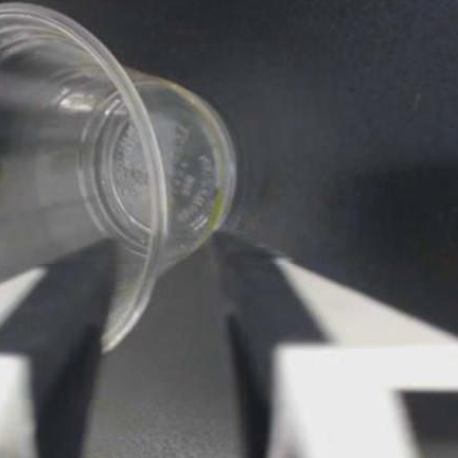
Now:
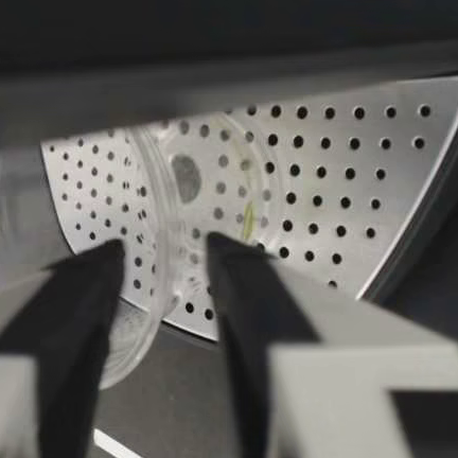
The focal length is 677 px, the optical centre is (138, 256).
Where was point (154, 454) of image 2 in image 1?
out of view
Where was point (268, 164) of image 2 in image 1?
out of view
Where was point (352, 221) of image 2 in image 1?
out of view
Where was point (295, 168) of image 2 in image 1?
out of view
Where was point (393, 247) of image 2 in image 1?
out of view
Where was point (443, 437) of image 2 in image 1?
on the gripper
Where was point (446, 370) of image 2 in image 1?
on the gripper
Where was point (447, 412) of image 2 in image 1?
on the gripper
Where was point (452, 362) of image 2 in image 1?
on the gripper
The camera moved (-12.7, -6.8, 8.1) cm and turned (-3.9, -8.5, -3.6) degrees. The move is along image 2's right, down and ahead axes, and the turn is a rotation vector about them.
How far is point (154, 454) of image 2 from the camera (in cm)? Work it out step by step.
Match in image 1: out of view, so can't triangulate
Depth ≈ 32.4 cm
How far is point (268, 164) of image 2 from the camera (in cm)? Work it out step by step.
Match in image 1: out of view, so can't triangulate
Depth ≈ 21.8 cm
